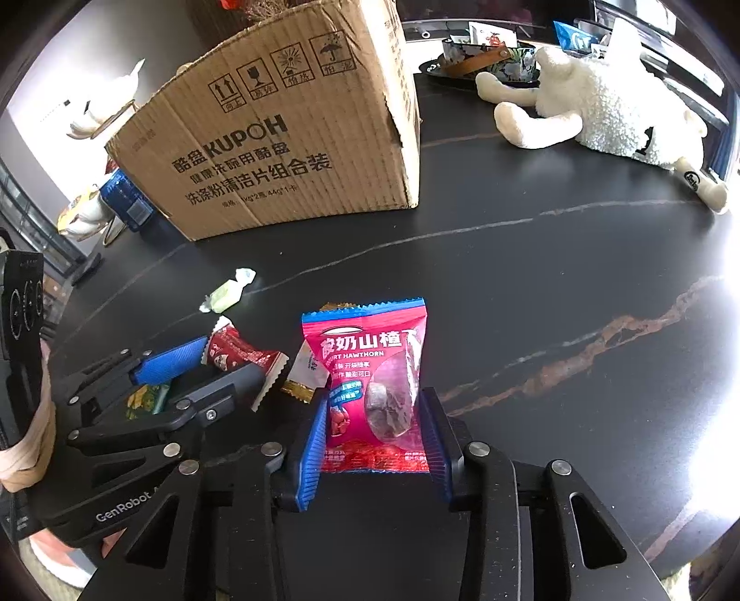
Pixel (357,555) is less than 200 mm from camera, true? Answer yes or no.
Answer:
yes
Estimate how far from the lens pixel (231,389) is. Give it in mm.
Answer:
120
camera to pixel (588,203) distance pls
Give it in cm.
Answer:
16.2
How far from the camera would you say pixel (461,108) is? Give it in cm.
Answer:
26.3
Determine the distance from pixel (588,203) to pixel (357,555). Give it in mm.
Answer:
277
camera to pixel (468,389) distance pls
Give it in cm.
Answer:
13.0
